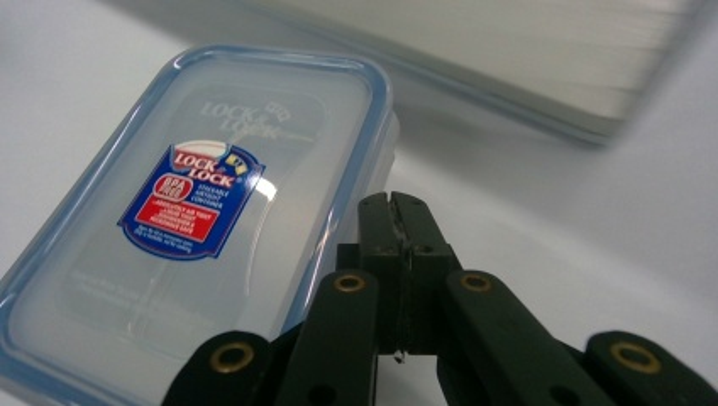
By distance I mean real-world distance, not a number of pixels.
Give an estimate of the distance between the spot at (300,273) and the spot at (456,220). Approx. 6.6 cm.
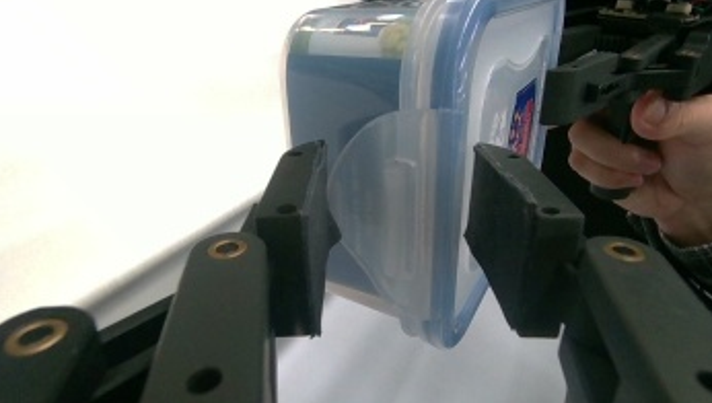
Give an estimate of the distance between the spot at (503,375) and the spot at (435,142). Approx. 41.0 cm.
